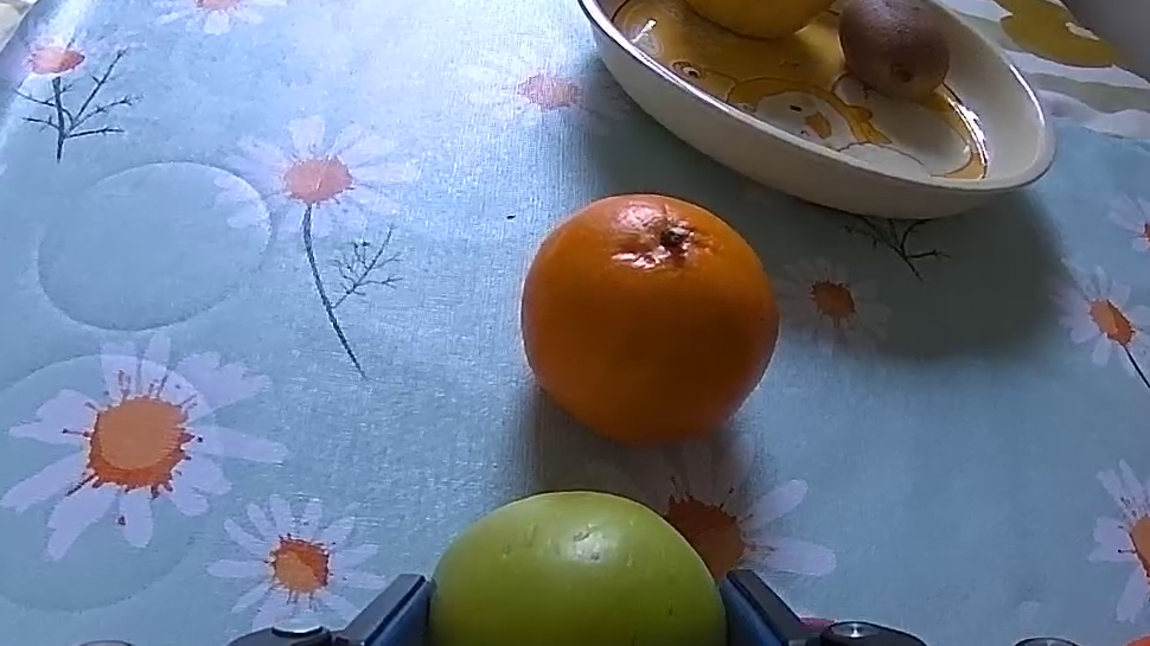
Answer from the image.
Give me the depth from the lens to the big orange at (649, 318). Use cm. 18.5
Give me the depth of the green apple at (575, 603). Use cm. 12.5
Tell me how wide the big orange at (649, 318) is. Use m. 0.058
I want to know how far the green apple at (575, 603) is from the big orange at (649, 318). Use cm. 7.7
